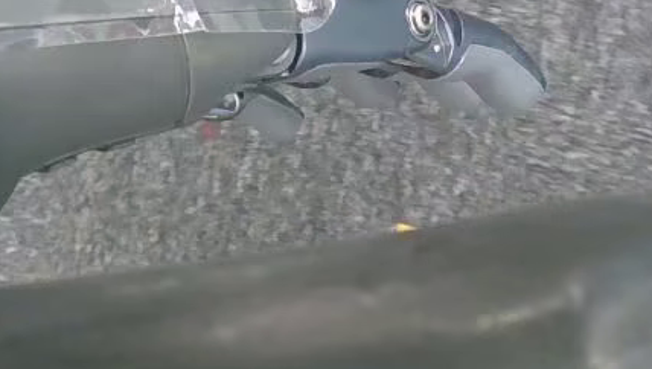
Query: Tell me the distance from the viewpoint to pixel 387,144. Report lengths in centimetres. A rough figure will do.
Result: 58 cm
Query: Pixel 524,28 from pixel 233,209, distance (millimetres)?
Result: 299 mm
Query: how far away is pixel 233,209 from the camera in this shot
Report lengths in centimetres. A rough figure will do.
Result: 60 cm
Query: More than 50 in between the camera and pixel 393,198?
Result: no
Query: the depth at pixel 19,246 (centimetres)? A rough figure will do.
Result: 63 cm
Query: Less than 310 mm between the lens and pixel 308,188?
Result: no
